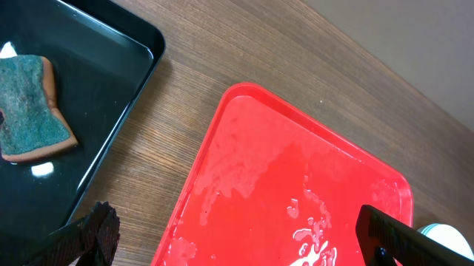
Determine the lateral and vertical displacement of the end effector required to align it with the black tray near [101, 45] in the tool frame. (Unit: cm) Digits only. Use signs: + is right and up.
[-15.9, 4.3]
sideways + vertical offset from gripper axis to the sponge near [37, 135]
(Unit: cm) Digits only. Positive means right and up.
[-17.5, -2.1]
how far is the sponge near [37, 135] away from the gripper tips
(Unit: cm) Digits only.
21.1
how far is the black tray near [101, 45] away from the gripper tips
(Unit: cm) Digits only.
27.7
